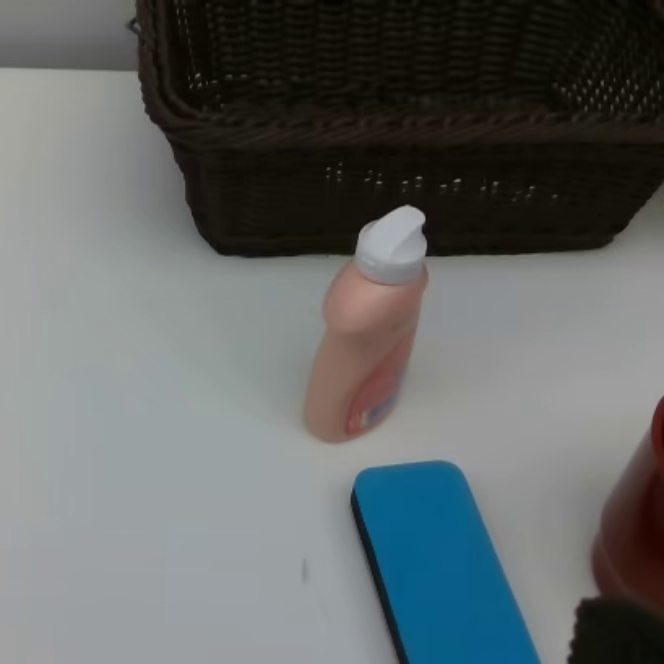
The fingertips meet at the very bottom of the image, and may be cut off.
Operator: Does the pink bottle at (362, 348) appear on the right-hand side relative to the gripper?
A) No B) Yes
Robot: B
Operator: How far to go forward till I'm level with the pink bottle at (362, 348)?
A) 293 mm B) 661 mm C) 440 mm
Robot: A
